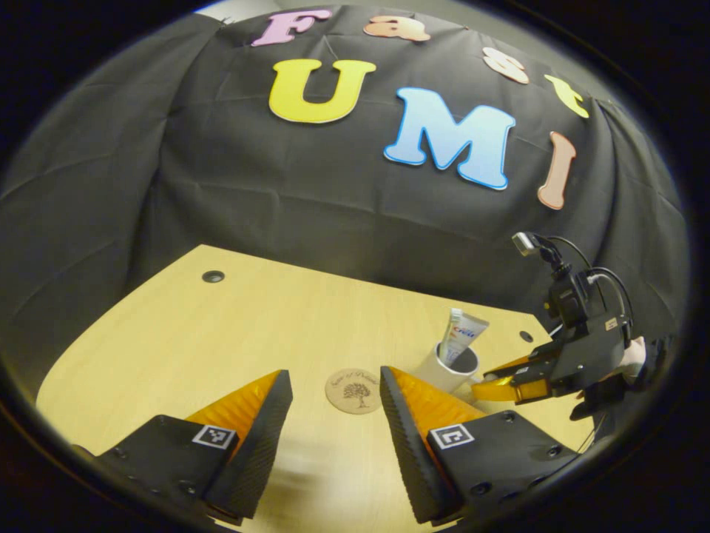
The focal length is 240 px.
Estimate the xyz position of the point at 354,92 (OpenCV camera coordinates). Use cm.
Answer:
(1.7, -77.2, 67.2)

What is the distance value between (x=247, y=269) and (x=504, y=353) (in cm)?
82.5

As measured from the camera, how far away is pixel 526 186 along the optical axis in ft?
2.387

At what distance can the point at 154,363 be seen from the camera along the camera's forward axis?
268mm

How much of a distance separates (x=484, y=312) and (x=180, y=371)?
88.9 cm

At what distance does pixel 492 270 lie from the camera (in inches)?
34.86

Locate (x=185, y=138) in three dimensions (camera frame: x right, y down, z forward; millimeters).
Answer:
(-784, -696, 724)

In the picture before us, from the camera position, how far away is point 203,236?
2.941ft

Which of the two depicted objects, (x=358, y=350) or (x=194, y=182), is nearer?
(x=358, y=350)

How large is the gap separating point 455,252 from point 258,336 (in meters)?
0.777

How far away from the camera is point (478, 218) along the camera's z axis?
815mm

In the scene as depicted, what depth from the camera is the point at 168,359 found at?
0.965 ft

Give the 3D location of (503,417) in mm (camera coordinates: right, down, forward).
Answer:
(67, 74, 66)

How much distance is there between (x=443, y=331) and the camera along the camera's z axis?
1.936 ft

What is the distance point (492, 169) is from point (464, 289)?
58.0 centimetres

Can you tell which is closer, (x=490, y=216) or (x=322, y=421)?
(x=322, y=421)

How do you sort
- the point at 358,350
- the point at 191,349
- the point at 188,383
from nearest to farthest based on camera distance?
the point at 188,383, the point at 191,349, the point at 358,350

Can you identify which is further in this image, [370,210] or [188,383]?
[370,210]

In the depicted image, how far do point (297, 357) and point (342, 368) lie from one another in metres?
0.088

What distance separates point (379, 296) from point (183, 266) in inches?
24.62

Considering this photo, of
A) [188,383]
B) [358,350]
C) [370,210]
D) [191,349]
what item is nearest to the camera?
[188,383]

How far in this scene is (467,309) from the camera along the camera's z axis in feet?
2.409

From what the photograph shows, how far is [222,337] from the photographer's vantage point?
40.0 cm
